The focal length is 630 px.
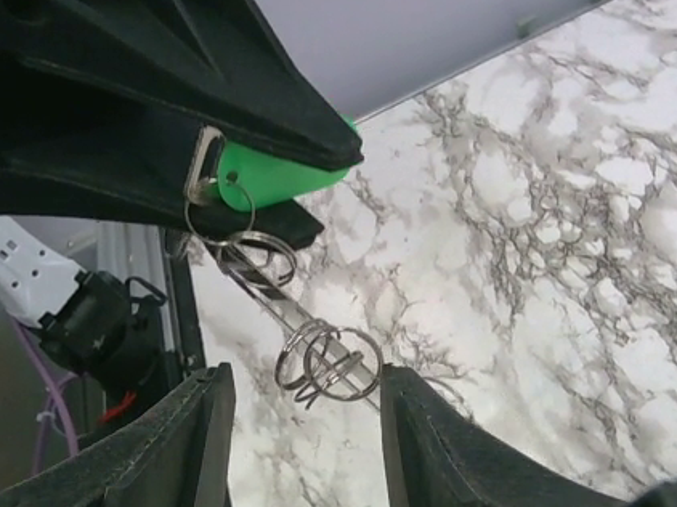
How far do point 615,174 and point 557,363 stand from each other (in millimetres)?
217

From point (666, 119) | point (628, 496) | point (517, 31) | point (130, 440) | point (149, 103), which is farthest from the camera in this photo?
point (517, 31)

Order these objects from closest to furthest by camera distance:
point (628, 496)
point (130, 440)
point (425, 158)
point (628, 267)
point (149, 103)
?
point (130, 440) → point (149, 103) → point (628, 496) → point (628, 267) → point (425, 158)

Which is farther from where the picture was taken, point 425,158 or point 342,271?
point 425,158

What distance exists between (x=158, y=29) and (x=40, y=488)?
0.395ft

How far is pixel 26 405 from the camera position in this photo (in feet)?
2.254

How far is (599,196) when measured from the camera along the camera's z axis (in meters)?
0.606

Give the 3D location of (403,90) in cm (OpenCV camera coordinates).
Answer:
(8.8, -21.9, 87.1)

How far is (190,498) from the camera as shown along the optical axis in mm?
107

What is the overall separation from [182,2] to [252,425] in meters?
0.459

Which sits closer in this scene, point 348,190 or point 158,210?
point 158,210

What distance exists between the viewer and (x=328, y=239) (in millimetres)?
697

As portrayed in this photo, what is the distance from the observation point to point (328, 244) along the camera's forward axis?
0.691m

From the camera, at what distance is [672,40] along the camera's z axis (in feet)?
2.332

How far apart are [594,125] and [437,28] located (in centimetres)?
26.3

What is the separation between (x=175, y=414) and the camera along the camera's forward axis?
10.6 centimetres

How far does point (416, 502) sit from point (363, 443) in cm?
43.6

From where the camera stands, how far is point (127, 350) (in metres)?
0.611

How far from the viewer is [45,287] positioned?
524mm

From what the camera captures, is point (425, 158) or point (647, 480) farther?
point (425, 158)

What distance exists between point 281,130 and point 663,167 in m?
0.554

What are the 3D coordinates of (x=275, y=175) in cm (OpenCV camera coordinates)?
(-1.7, -2.0, 16.8)

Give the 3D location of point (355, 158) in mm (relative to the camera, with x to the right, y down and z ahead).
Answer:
(4, -24, 165)
